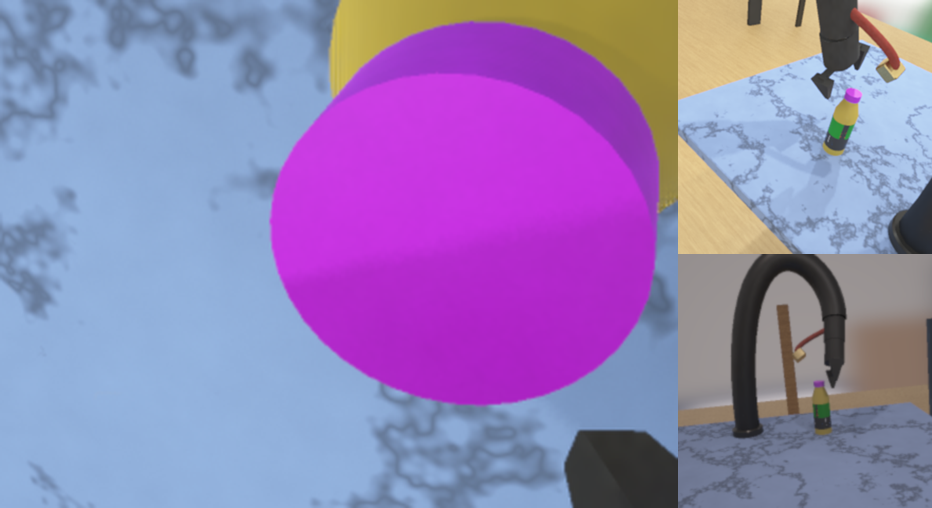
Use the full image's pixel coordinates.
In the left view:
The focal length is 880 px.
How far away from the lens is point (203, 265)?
265 millimetres

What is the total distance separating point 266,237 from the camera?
0.830 feet

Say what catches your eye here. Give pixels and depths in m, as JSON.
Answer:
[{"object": "bottle", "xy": [518, 136], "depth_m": 0.066}]

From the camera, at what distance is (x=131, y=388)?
11.86 inches

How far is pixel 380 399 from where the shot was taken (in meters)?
0.270

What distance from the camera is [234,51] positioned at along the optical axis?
0.228m

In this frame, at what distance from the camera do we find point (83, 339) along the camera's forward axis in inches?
11.69
